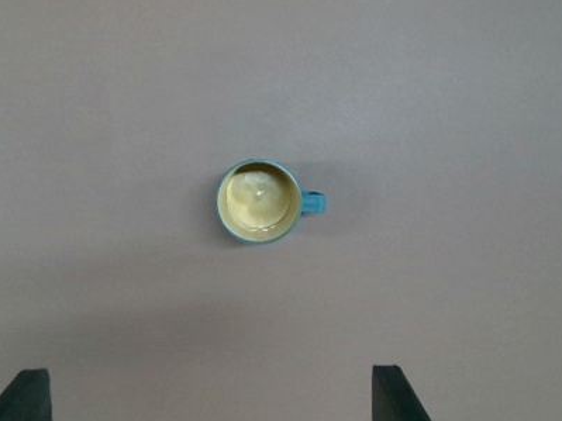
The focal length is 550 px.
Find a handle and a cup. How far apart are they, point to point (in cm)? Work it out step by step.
Handle: pixel (311, 200), depth ≈ 58.1 cm
Cup: pixel (262, 200), depth ≈ 61.0 cm
Difference across the image ≈ 5.2 cm
Depth difference = 61.0 − 58.1 = 2.9 cm
Straight-line distance = √(difference across the image² + depth difference²) = √(5.2² + 2.9²) = 6.0 cm
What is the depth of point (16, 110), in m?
0.618
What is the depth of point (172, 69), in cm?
61.4
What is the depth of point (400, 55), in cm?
60.9
